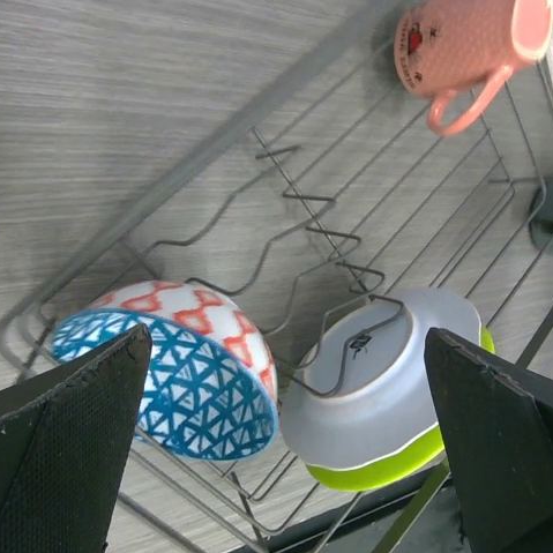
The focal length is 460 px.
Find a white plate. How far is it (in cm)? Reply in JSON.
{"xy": [382, 409], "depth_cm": 24.6}
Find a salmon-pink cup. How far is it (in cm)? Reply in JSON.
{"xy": [456, 45], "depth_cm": 29.4}
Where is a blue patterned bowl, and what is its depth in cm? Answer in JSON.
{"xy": [207, 409], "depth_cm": 26.2}
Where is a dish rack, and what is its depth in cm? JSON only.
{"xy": [322, 201], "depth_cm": 35.0}
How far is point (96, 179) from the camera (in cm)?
26.5
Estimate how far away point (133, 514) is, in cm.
30.2
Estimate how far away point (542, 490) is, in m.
0.081
